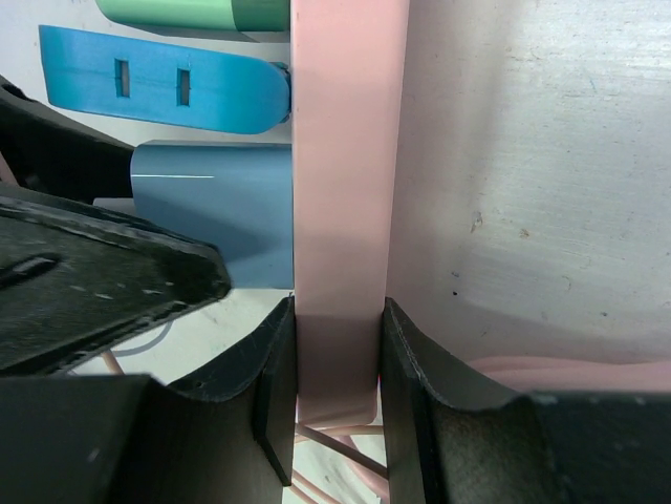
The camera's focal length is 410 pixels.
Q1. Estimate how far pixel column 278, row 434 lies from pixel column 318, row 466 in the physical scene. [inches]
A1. 5.9in

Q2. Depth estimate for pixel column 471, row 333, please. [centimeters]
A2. 14.5cm

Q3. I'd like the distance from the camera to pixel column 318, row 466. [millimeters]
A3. 218mm

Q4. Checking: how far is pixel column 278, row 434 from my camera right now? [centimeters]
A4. 8.8cm

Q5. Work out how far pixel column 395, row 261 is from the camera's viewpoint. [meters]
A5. 0.157m

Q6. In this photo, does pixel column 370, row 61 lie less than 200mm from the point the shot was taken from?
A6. Yep

